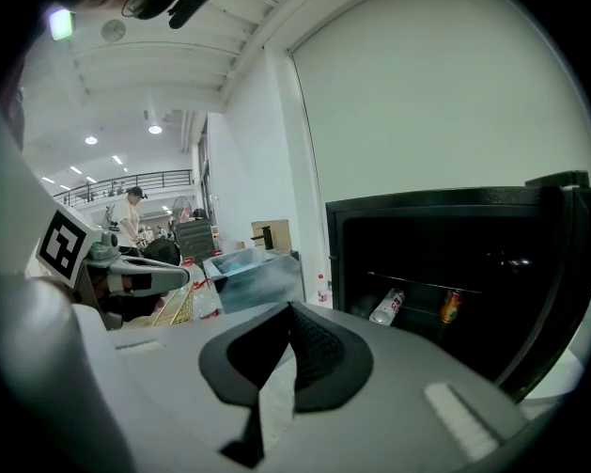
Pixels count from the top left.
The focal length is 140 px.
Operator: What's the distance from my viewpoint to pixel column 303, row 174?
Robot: Maybe 862 millimeters.
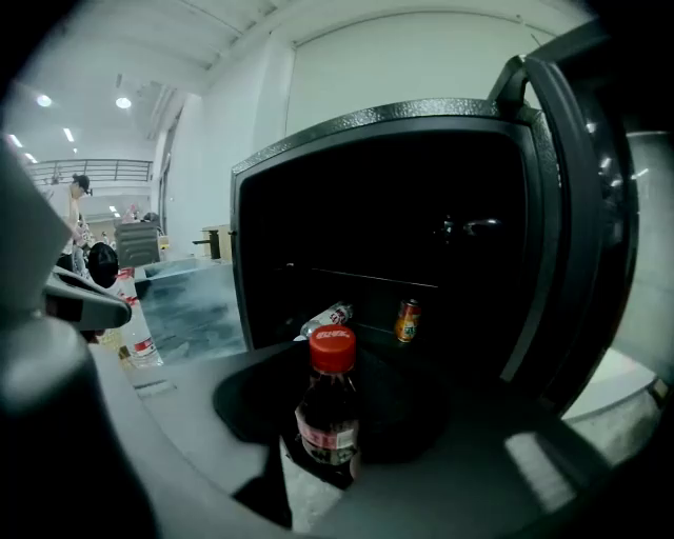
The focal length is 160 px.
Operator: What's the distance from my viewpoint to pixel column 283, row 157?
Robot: Maybe 167 millimeters.
